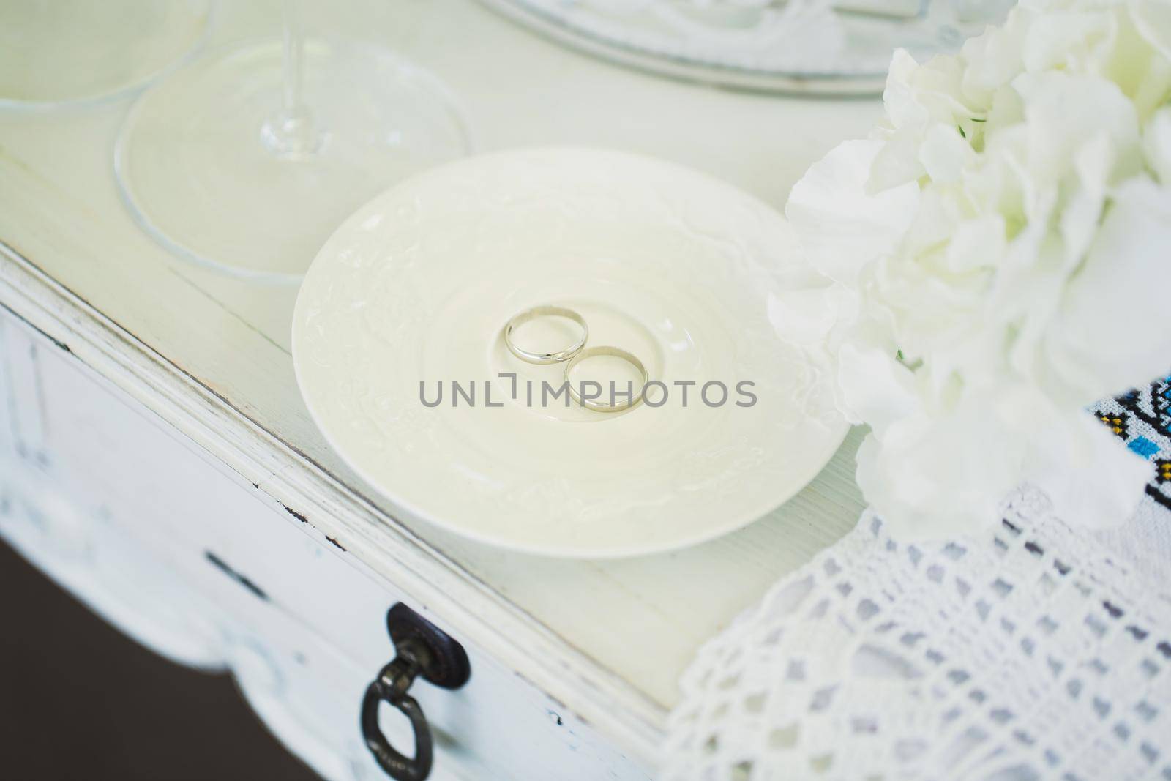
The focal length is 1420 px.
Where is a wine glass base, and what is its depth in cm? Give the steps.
Location: (263, 184)
Edge pixels: (122, 191), (452, 103)
Span in the image = sqrt((452 - 122)^2 + (191 - 103)^2) = 342 px
Real span ≈ 10.0 cm
Distance = focal length * real span / span in the image = 1420 * 10.0 / 342 = 41.5 cm
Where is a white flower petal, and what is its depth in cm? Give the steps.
Location: (848, 212)
Edge pixels: (835, 279), (861, 140)
Span in the image = sqrt((861 - 835)^2 + (279 - 140)^2) = 141 px
Real span ≈ 3.0 cm
Distance = focal length * real span / span in the image = 1420 * 3.0 / 141 = 30.2 cm
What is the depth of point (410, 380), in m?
0.338
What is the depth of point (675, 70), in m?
0.453
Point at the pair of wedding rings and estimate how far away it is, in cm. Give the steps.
Location: (574, 356)
Edge pixels: (513, 318), (642, 398)
Span in the image = sqrt((642 - 513)^2 + (398 - 318)^2) = 152 px
Real span ≈ 3.7 cm
Distance = focal length * real span / span in the image = 1420 * 3.7 / 152 = 34.6 cm
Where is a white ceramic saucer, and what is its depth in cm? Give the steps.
Location: (630, 299)
Edge pixels: (298, 308), (846, 425)
Span in the image = sqrt((846 - 298)^2 + (425 - 308)^2) = 560 px
Real span ≈ 13.7 cm
Distance = focal length * real span / span in the image = 1420 * 13.7 / 560 = 34.7 cm
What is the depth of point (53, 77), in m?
0.422
